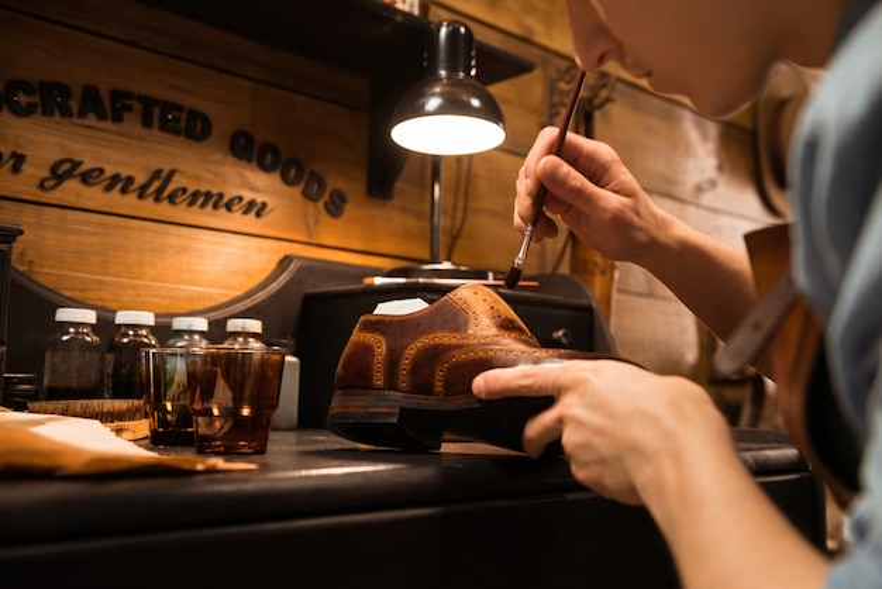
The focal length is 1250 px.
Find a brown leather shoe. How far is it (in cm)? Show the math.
Pixel: (437, 375)
Endpoints: (333, 400), (609, 355)
Span in the image = sqrt((609 - 333)^2 + (400 - 355)^2) = 280 px
Real span: about 24.8 cm
Depth = focal length * real span / span in the image = 1250 * 24.8 / 280 = 110.7 cm
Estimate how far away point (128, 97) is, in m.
1.509
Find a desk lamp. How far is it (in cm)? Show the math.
Pixel: (445, 128)
Endpoints: (437, 275), (454, 21)
Span in the image = sqrt((454 - 437)^2 + (275 - 21)^2) = 255 px
Real span: about 32.0 cm
Depth = focal length * real span / span in the image = 1250 * 32.0 / 255 = 156.9 cm
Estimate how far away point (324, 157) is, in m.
1.706
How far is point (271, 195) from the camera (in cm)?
164.1
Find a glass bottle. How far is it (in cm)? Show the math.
Pixel: (72, 357)
Endpoints: (66, 399), (79, 309)
Span in the image = sqrt((79 - 66)^2 + (399 - 309)^2) = 91 px
Real span: about 9.8 cm
Depth = focal length * real span / span in the image = 1250 * 9.8 / 91 = 134.6 cm
